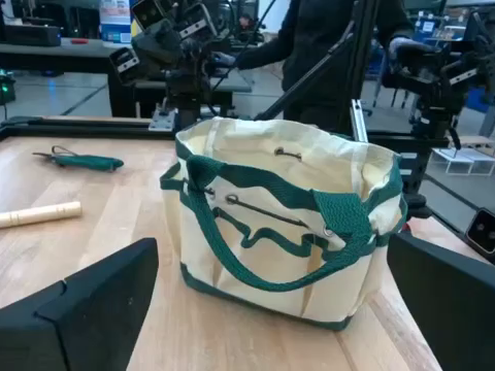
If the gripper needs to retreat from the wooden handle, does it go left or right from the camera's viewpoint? right
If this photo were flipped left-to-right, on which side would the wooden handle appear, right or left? right
